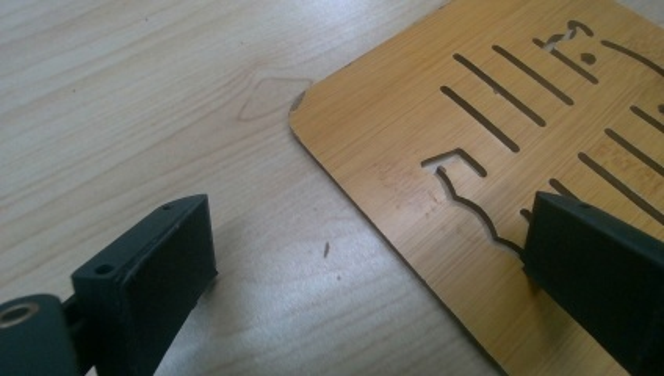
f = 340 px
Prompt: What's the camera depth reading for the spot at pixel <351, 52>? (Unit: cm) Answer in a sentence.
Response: The spot at pixel <351, 52> appears at a camera distance of 13.3 centimeters.

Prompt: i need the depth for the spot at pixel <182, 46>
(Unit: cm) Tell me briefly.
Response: The depth of the spot at pixel <182, 46> is 13.6 centimeters.

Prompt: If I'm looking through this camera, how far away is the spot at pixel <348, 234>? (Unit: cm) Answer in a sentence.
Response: The distance between the lens and the spot at pixel <348, 234> is 10.3 centimeters.

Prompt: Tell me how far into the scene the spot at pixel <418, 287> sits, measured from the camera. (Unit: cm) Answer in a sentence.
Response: The spot at pixel <418, 287> is at a depth of 9.7 centimeters.

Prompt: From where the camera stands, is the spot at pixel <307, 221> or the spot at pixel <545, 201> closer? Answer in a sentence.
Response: Measured from the camera, the closer of the spot at pixel <307, 221> and the spot at pixel <545, 201> is the spot at pixel <545, 201>.

